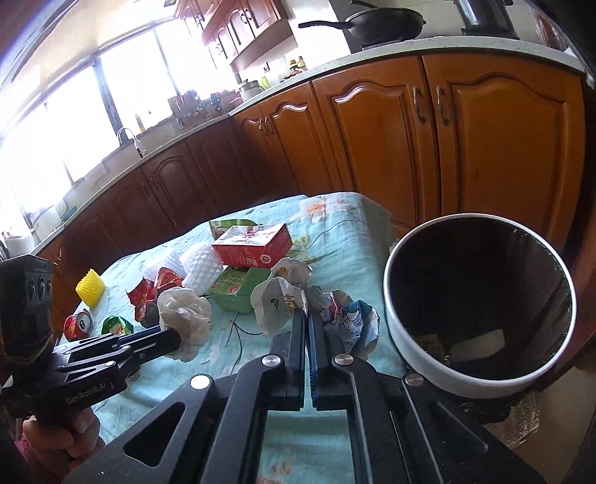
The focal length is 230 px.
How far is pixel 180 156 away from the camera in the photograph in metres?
1.269

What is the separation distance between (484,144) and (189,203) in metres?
1.613

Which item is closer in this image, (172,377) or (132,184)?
(172,377)

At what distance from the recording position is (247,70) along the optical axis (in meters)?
1.662

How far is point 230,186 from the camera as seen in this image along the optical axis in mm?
1548

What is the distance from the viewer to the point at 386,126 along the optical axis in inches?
24.34

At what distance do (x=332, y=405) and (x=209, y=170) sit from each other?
163.4 centimetres

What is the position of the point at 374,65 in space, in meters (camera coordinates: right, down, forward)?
(0.211, -0.563, 0.483)

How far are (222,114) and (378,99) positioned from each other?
158.3cm

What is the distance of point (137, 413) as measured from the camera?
165mm

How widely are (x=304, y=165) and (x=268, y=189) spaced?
53.9 centimetres

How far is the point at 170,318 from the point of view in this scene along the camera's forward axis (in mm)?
156

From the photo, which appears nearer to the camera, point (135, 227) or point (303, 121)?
point (303, 121)

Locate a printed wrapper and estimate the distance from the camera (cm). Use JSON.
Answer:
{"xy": [283, 303], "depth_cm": 13.7}

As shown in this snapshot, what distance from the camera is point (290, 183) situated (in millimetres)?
1317

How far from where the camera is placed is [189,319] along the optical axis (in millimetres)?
161

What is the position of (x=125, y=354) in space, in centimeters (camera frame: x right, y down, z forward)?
(-12.2, 6.8, 11.2)

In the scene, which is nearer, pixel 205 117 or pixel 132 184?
pixel 132 184

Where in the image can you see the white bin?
[481, 376]
